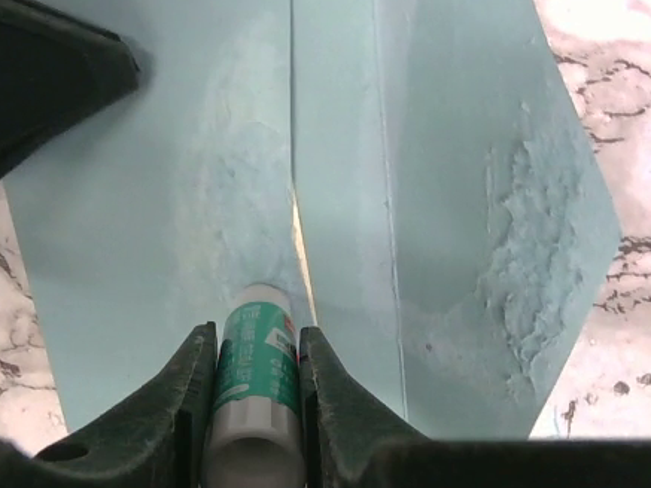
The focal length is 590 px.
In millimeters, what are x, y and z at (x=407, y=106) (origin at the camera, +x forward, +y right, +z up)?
(158, 22, 36)

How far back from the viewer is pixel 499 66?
0.511ft

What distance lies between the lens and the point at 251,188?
6.46 inches

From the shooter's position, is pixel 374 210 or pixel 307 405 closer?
pixel 307 405

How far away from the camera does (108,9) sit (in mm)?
152

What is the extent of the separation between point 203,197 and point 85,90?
1.65 inches

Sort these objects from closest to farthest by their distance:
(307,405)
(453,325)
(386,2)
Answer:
(307,405), (386,2), (453,325)

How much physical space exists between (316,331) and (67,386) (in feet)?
0.310

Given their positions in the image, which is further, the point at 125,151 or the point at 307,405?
the point at 125,151

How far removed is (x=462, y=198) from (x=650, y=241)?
0.179ft

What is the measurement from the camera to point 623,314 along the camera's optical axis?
174 mm

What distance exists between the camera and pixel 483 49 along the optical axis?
0.155m

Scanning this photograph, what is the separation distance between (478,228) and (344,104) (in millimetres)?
50

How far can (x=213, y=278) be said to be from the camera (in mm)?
171

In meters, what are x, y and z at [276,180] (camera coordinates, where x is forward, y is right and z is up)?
(0.163, -0.014, 0.018)

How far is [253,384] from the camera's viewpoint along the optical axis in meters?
0.114

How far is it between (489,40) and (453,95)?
0.016m

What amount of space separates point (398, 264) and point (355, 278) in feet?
0.043

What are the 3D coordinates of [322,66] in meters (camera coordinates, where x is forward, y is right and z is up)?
(0.155, -0.001, 0.047)

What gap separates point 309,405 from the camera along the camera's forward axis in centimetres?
10.9

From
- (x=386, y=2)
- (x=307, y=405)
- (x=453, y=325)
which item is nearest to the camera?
(x=307, y=405)

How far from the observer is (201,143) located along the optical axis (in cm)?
16.1
